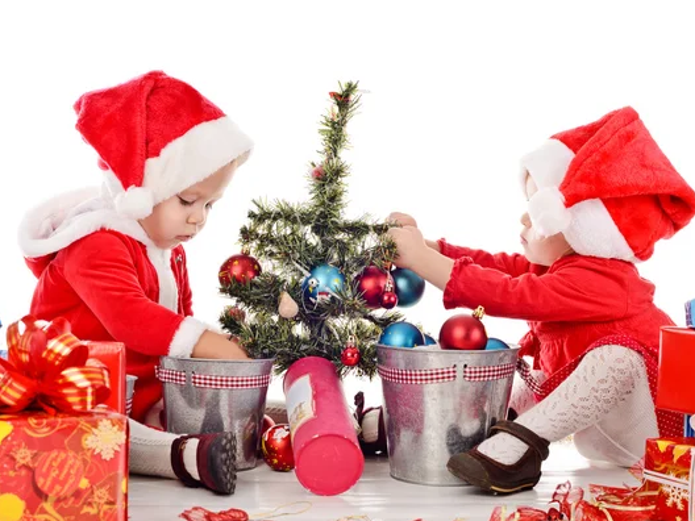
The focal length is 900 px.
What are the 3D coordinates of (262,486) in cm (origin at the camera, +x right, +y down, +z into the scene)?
(-14, 38, 151)

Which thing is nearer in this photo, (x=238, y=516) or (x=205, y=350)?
(x=238, y=516)

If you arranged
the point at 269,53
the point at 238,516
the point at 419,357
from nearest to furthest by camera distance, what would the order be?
1. the point at 238,516
2. the point at 419,357
3. the point at 269,53

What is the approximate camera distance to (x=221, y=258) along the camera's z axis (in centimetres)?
239

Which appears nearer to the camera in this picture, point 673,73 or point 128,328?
point 128,328

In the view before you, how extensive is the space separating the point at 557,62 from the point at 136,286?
4.71 feet

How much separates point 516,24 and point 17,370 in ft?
6.06

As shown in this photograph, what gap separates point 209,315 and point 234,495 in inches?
42.8

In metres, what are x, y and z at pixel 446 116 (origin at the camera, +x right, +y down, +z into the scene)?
(0.28, -0.40, 2.51)

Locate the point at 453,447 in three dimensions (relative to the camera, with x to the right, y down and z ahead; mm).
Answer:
(179, 317, 1518)

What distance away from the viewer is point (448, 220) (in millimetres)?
2461

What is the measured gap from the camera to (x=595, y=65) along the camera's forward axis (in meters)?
2.53

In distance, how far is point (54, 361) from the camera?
1112 millimetres

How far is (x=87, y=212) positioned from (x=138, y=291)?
214 millimetres

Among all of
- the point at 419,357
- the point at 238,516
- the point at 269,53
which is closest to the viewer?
the point at 238,516

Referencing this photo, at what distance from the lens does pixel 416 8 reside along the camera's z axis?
8.13 feet

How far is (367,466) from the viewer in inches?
67.3

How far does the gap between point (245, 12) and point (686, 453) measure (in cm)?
170

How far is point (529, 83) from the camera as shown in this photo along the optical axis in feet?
8.30

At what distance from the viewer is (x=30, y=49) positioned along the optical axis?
2347 millimetres

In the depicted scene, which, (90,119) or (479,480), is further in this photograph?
(90,119)

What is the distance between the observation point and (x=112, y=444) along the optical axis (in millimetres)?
1096

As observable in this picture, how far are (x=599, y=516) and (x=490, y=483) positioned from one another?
23 centimetres
